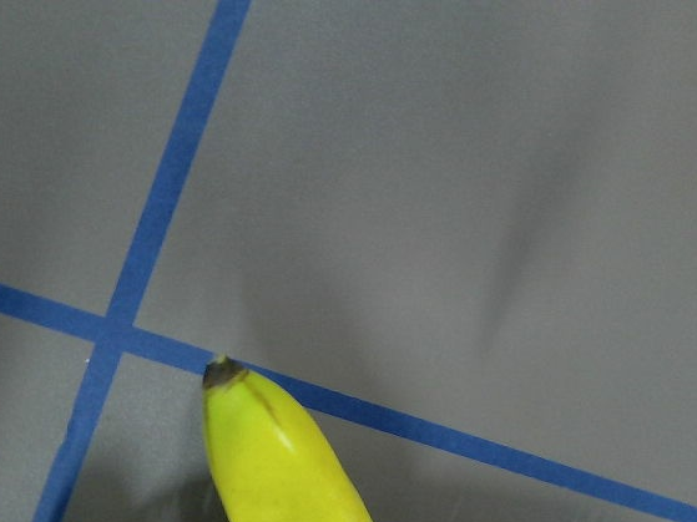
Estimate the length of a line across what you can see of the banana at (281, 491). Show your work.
Actual size ≈ 3.6 cm
Edges: (228, 518), (339, 463)
Size in pixels = √((339 - 228)² + (518 - 463)²) = 124 px
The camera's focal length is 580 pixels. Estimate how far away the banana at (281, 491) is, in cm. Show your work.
Distance = focal length · actual size / size in pixels = 580 · 3.6 / 124 = 16.8 cm
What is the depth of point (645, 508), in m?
0.266
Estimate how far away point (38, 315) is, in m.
0.203
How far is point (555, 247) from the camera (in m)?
0.233
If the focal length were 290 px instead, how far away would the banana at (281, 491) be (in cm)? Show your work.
Distance = focal length · actual size / size in pixels = 290 · 3.6 / 124 = 8.4 cm
